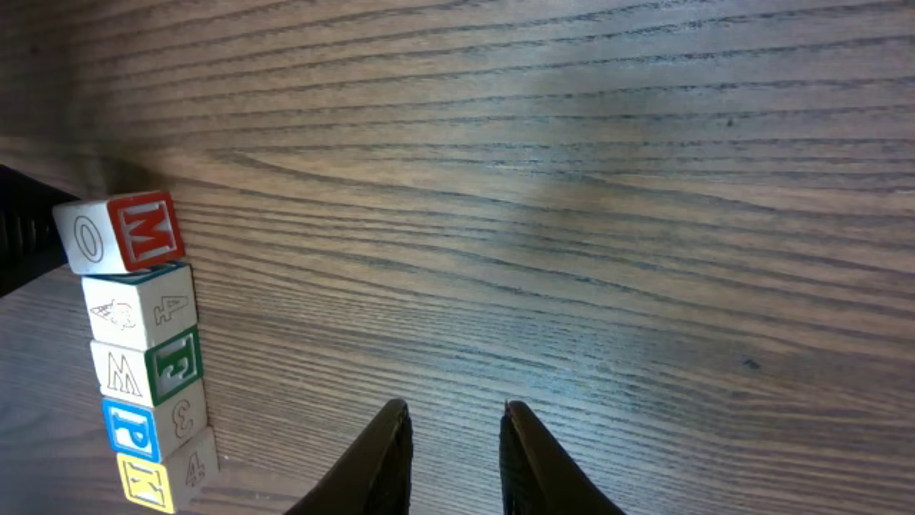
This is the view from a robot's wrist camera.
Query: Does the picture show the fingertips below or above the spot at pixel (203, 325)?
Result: below
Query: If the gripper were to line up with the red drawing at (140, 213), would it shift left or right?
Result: left
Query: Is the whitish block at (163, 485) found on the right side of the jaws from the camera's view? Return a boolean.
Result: false
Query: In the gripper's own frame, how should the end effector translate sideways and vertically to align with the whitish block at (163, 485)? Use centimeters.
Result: left by 14.0 centimeters; down by 12.1 centimeters
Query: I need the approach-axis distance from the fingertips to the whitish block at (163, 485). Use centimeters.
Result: 8.2 centimeters
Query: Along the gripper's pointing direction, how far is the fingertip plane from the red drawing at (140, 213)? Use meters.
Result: 0.108 meters
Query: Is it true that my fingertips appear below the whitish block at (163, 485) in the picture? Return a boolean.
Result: false
